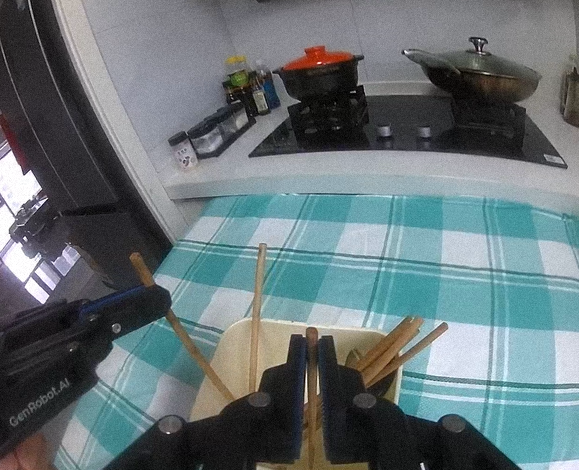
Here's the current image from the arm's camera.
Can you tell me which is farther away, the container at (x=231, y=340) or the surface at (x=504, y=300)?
the surface at (x=504, y=300)
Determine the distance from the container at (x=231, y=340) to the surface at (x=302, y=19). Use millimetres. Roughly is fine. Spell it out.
one thousand thirteen millimetres
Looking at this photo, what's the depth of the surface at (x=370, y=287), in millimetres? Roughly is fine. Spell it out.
three hundred eighty-two millimetres
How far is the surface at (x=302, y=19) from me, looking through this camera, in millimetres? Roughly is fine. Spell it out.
seven hundred ninety-four millimetres
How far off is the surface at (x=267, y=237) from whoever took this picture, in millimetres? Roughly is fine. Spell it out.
five hundred thirty millimetres
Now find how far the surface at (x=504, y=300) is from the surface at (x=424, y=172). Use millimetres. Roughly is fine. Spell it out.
two hundred sixty-one millimetres
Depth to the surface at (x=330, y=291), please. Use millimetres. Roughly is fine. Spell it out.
three hundred ninety-eight millimetres
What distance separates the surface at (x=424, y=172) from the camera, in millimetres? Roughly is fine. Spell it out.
four hundred sixty-two millimetres
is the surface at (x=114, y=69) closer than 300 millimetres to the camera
nope
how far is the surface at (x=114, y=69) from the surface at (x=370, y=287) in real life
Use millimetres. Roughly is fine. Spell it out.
seven hundred sixty-five millimetres
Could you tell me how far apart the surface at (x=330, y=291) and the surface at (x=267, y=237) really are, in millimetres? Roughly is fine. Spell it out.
one hundred eighty-two millimetres
